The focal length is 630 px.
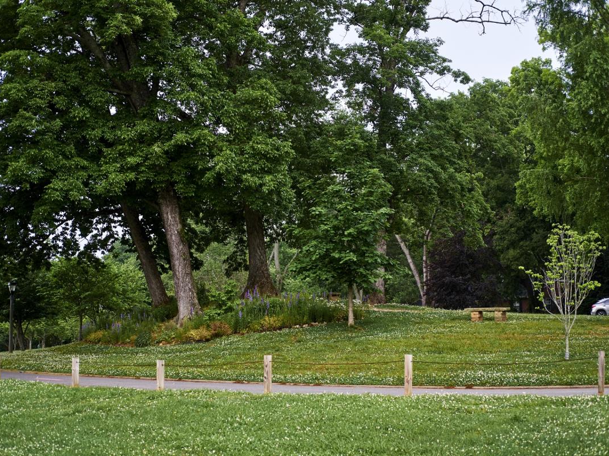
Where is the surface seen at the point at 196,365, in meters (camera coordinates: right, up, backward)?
(-3.51, -4.46, -20.39)

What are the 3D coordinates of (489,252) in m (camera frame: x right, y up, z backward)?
(15.89, -2.08, -54.32)

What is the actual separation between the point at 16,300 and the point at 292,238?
782 inches

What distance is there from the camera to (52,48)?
28.8 meters

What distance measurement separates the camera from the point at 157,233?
114ft

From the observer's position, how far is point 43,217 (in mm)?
25370

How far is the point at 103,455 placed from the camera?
10.4 m

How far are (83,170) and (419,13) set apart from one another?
74.7 feet

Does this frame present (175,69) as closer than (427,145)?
Yes

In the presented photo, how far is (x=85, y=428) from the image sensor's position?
40.3 ft

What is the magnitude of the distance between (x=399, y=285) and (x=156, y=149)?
46961 mm

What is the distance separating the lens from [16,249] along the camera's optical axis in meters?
31.8

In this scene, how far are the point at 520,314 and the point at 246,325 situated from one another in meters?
16.7

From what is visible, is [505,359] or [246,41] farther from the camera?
[246,41]

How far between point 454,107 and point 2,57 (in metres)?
23.7

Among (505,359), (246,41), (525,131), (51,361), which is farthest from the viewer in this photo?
(525,131)

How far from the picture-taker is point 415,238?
47152 mm

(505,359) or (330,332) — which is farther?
(330,332)

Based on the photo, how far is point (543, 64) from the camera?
38.8 metres

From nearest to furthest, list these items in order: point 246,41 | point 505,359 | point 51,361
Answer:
point 505,359 < point 51,361 < point 246,41

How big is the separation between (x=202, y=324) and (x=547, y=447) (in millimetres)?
20380

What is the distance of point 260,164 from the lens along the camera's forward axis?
27.4m

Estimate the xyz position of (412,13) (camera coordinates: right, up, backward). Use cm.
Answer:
(656, 1298, -3831)
